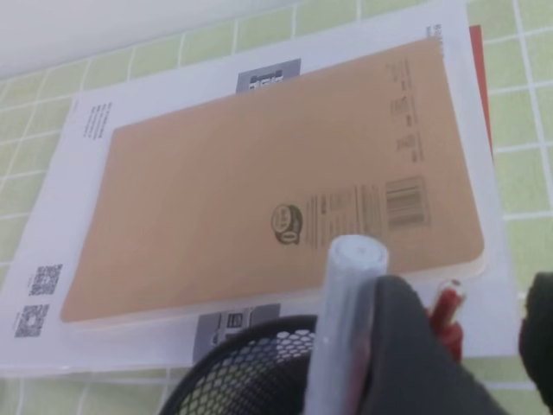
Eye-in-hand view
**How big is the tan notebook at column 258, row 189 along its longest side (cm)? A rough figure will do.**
21 cm.

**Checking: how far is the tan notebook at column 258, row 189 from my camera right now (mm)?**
281 mm.

